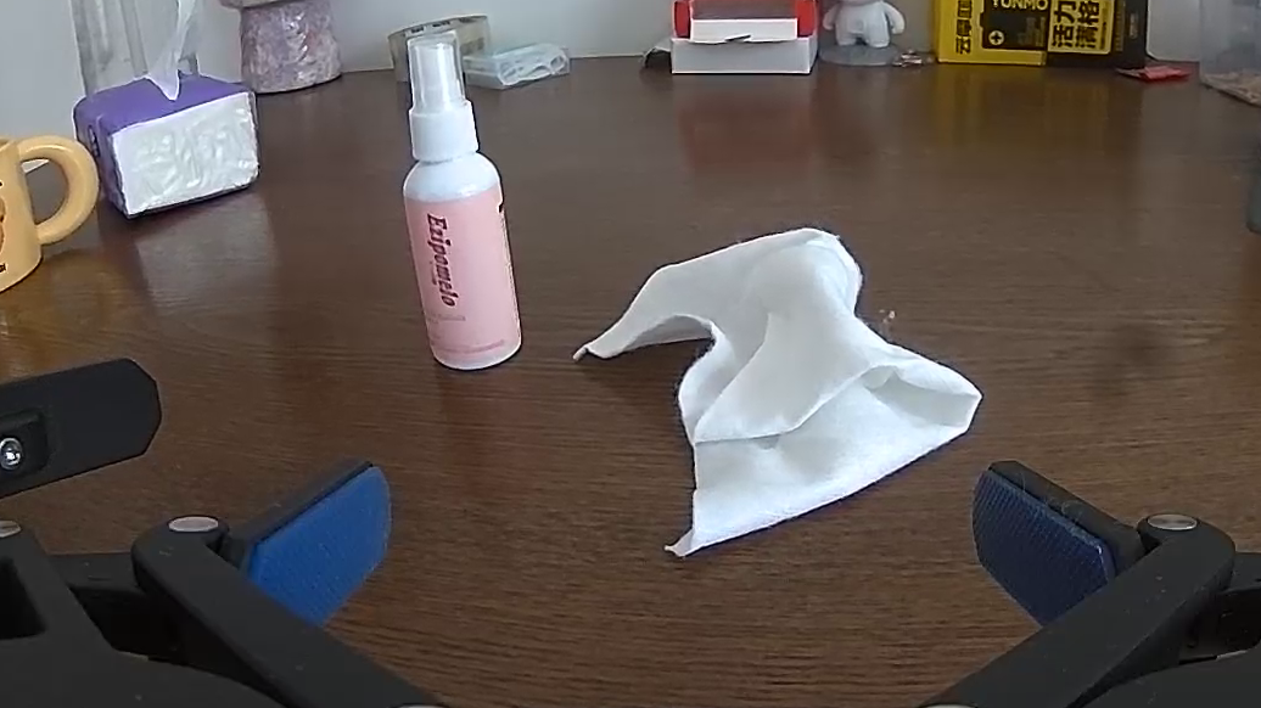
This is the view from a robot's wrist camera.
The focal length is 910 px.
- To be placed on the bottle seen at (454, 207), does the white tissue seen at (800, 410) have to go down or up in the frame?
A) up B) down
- A)
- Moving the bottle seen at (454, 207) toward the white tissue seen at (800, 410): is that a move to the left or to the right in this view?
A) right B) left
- A)
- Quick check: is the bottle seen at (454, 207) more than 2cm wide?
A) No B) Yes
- B)
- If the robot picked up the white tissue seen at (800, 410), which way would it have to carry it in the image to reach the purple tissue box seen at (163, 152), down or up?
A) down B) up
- B)
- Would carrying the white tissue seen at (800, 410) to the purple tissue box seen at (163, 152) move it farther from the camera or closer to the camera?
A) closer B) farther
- B)
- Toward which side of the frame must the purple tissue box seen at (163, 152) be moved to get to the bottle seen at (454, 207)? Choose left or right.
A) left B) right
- B)
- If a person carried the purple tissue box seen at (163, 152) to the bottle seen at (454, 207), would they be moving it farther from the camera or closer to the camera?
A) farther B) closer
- B)
